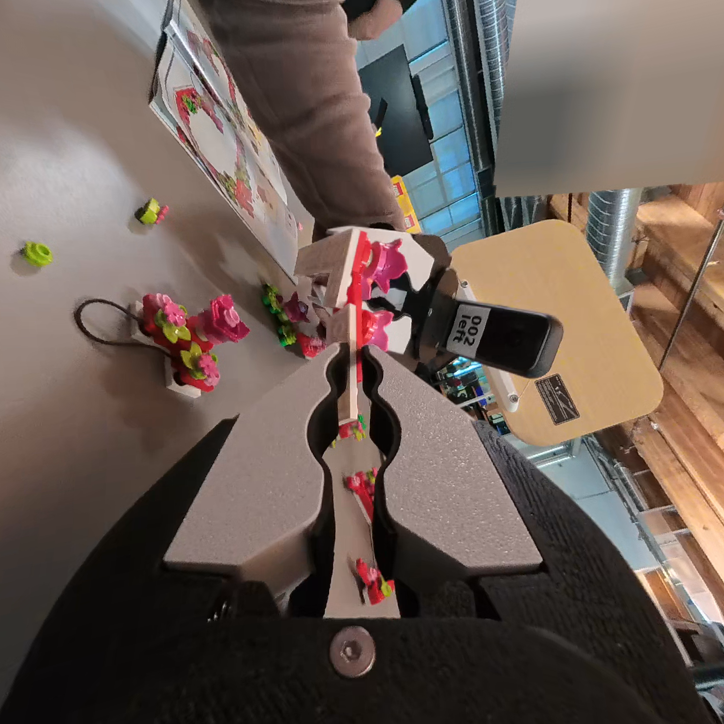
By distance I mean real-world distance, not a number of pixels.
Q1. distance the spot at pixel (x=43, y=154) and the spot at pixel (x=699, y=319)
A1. Looks like 553.0 centimeters.

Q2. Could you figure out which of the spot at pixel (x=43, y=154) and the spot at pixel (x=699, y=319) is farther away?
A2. I think the spot at pixel (x=699, y=319).

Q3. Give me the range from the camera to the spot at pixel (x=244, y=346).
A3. About 22.8 centimeters from the camera.

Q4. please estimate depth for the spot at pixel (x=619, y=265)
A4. The depth is 396.8 centimeters.

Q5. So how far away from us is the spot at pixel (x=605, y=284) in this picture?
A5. 62.3 centimeters.

